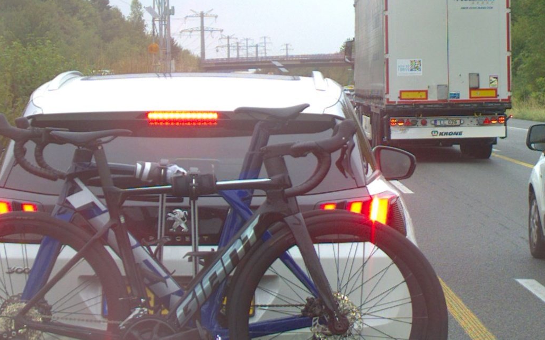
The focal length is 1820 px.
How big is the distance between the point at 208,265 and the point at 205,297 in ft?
1.26

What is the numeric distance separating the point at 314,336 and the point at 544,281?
8.77 m

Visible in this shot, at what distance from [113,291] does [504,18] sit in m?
30.5

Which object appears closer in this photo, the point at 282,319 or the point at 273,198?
the point at 273,198

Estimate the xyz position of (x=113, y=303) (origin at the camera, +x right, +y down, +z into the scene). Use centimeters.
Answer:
(-53, 45, 611)

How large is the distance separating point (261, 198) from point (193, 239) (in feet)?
1.72

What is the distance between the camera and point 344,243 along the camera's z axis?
221 inches

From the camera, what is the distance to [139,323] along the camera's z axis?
568 centimetres

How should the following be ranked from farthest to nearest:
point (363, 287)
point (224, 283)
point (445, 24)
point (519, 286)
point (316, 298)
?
point (445, 24), point (519, 286), point (363, 287), point (316, 298), point (224, 283)

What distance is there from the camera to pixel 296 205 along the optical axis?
5.61m

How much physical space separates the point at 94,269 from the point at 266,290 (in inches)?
20.6

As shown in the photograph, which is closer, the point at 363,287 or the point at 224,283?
the point at 224,283

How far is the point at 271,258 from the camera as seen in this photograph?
5710 millimetres

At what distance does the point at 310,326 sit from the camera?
6.19m

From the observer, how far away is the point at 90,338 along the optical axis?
5591 millimetres

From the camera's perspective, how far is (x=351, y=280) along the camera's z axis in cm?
616

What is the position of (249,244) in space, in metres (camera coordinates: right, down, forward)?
(-0.07, 0.24, 5.81)

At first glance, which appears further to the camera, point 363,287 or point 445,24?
point 445,24

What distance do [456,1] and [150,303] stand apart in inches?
1201

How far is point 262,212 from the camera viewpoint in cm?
583

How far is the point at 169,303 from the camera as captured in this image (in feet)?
18.9

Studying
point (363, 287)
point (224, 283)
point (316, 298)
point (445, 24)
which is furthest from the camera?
point (445, 24)

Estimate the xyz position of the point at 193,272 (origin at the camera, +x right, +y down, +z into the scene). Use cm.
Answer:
(-27, 35, 619)
